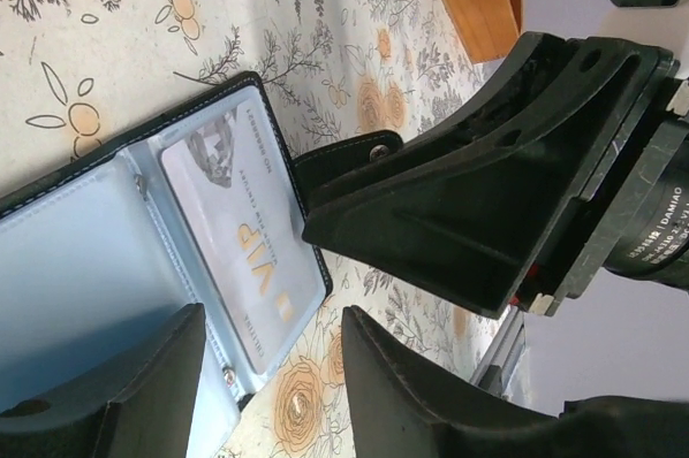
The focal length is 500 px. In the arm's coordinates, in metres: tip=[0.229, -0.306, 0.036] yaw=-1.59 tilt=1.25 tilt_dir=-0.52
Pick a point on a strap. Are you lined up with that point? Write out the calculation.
Strap: at (355, 161)
Where the gripper would land, going straight down: (220, 313)
Offset right in the image ~ 0.067 m
Offset up in the image ~ 0.064 m
Image right, in the arm's axes = (cos(yaw), sin(yaw)) = (cos(-1.59), sin(-1.59)) = (-0.019, -1.000)
Image up, in the arm's axes = (-sin(yaw), cos(yaw)) = (1.000, -0.019)
Move = offset right * image right + offset up * image up = 0.067 * (-0.019, -1.000) + 0.064 * (1.000, -0.019) = (0.063, -0.068) m
Goal = tip + move = (0.229, -0.306) + (0.063, -0.068) = (0.292, -0.374) m
Distance to move = sqrt(0.063**2 + (-0.068)**2) = 0.093 m
Lined up (within 0.02 m)? 0.093 >= 0.02, so no
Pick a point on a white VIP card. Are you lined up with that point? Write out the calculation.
White VIP card: at (240, 226)
Where the gripper would land, going straight down: (220, 313)
Offset right in the image ~ 0.007 m
Offset up in the image ~ 0.029 m
Image right, in the arm's axes = (cos(yaw), sin(yaw)) = (cos(-1.59), sin(-1.59)) = (-0.019, -1.000)
Image up, in the arm's axes = (-sin(yaw), cos(yaw)) = (1.000, -0.019)
Move = offset right * image right + offset up * image up = 0.007 * (-0.019, -1.000) + 0.029 * (1.000, -0.019) = (0.029, -0.008) m
Goal = tip + move = (0.229, -0.306) + (0.029, -0.008) = (0.258, -0.314) m
Distance to move = sqrt(0.029**2 + (-0.008)**2) = 0.030 m
Lined up (within 0.02 m)? 0.030 >= 0.02, so no
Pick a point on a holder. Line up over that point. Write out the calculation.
Holder: at (21, 283)
Where the gripper would land, going straight down: (220, 313)
Offset right in the image ~ -0.065 m
Offset up in the image ~ 0.007 m
Image right, in the arm's axes = (cos(yaw), sin(yaw)) = (cos(-1.59), sin(-1.59)) = (-0.019, -1.000)
Image up, in the arm's axes = (-sin(yaw), cos(yaw)) = (1.000, -0.019)
Move = offset right * image right + offset up * image up = -0.065 * (-0.019, -1.000) + 0.007 * (1.000, -0.019) = (0.008, 0.065) m
Goal = tip + move = (0.229, -0.306) + (0.008, 0.065) = (0.237, -0.241) m
Distance to move = sqrt(0.008**2 + 0.065**2) = 0.065 m
Already lined up (within 0.02 m)? 0.065 >= 0.02, so no
